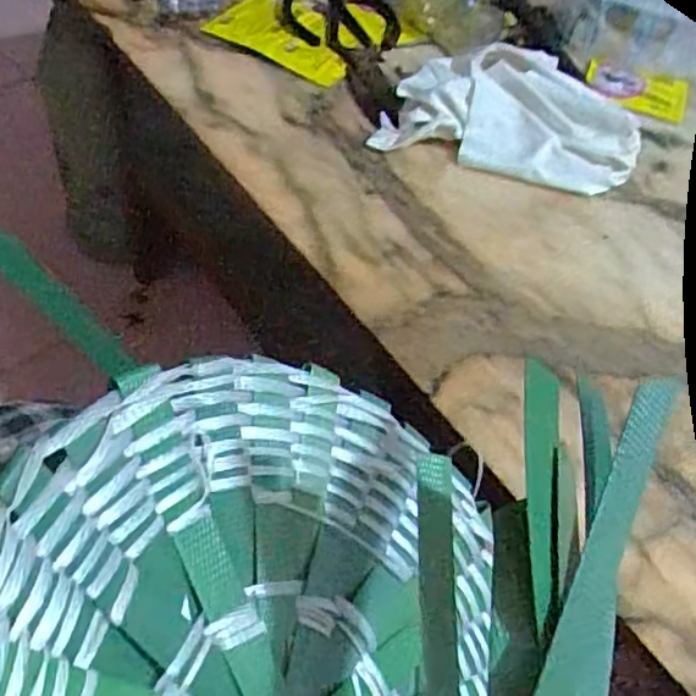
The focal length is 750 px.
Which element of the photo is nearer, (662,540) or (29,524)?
(29,524)

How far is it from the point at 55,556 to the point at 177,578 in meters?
0.04

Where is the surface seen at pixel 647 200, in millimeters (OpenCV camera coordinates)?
(227, -112, 565)

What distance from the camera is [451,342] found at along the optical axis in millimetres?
448

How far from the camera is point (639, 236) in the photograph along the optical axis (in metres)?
0.54

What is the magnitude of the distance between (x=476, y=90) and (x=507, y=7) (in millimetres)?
180

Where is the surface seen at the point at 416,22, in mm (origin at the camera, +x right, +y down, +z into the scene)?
(62, -290, 665)

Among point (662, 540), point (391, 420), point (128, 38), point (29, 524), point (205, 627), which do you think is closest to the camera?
point (29, 524)

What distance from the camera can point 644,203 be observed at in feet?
1.84

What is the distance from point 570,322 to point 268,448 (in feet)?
0.90

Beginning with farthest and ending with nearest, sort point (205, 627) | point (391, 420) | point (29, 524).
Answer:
point (391, 420)
point (205, 627)
point (29, 524)

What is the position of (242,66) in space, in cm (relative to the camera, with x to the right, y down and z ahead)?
(-8.7, -23.3, 61.6)

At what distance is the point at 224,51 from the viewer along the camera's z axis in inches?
24.74

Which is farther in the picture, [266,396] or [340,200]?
[340,200]

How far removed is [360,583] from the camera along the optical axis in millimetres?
282

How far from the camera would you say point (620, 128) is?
1.881ft

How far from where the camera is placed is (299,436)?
10.77 inches

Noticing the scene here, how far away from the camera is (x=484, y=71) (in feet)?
1.86

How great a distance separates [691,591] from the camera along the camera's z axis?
1.194ft

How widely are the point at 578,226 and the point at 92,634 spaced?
0.43 metres

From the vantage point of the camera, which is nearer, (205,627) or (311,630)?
(205,627)

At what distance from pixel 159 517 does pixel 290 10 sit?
0.53 m

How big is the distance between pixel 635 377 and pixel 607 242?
0.395 feet
